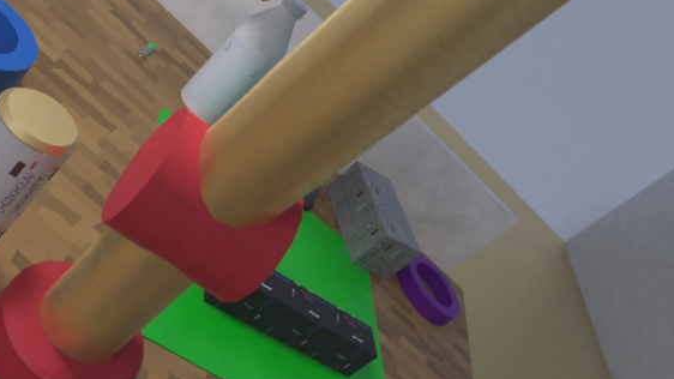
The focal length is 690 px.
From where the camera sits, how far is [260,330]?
2.149 ft

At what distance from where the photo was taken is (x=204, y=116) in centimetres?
84.1

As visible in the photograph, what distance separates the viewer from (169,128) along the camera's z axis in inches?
15.34

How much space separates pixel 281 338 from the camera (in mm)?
666

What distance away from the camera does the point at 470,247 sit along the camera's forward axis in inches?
48.08

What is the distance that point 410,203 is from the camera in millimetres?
1193

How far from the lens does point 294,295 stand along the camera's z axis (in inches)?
25.87
